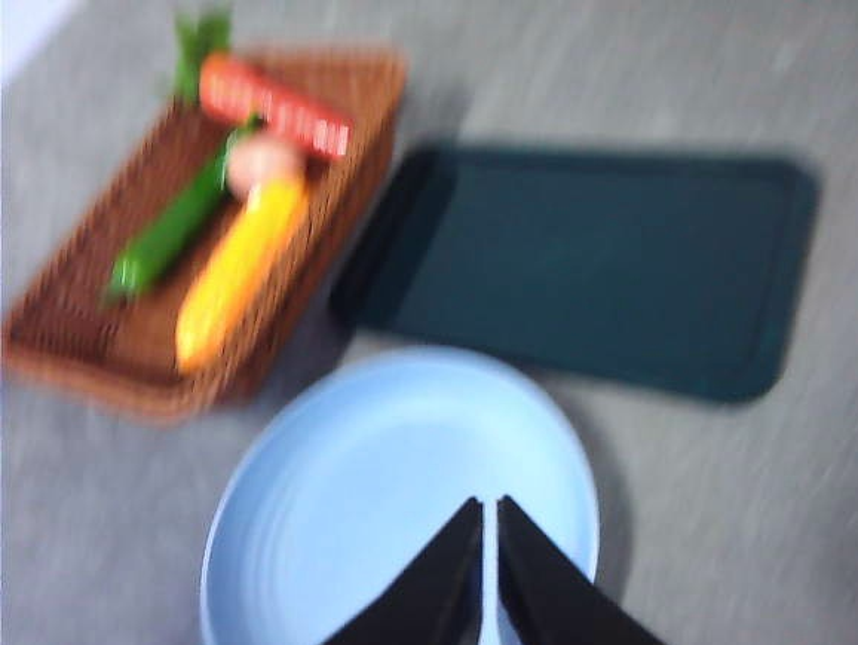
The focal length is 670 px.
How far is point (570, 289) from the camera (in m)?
0.38
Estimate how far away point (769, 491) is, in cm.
29.7
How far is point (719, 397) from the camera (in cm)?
31.8
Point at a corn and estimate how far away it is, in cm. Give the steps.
Position in the image: (239, 266)
Edges: (178, 363), (293, 179)
Size in the image = √((293 - 178)² + (363 - 179)²) = 217 px
True size ≈ 14.3 cm
Distance = focal length × true size / size in the image = 670 × 14.3 / 217 = 44.2 cm
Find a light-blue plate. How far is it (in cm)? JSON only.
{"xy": [364, 467], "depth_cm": 36.9}
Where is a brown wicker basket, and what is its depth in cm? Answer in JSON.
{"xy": [110, 355], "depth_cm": 45.8}
